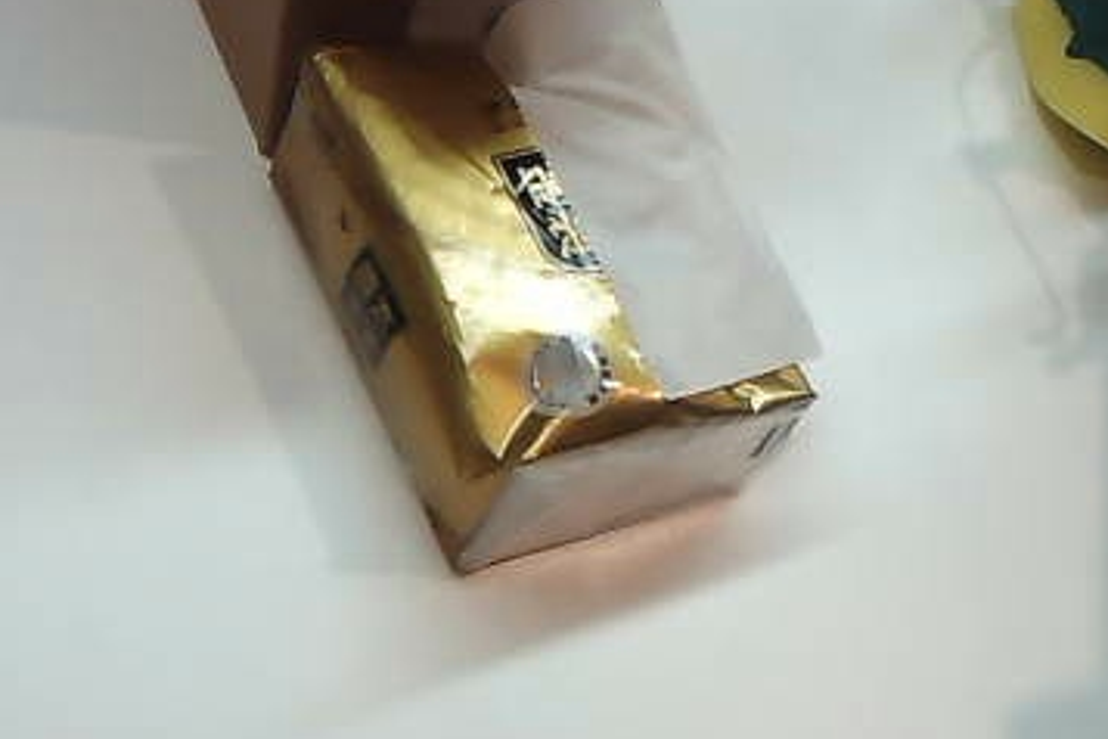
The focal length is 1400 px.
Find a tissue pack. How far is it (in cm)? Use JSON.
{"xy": [541, 433], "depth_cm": 34.5}
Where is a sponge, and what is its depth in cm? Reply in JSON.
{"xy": [1094, 23], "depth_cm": 56.4}
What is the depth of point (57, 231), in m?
0.38
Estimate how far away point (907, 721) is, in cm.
41.9
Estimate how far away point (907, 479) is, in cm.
46.3
